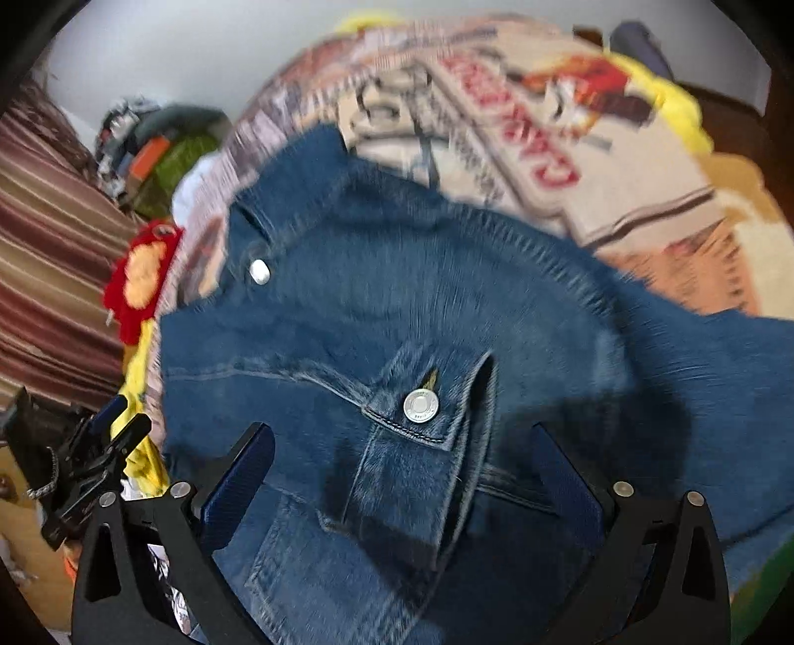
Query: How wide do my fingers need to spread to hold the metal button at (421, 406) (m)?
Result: 0.019 metres
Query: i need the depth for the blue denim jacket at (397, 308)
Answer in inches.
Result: 7.2 inches
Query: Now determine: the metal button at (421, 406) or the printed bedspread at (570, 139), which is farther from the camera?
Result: the printed bedspread
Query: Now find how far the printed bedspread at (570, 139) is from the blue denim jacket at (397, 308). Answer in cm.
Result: 19.7 centimetres
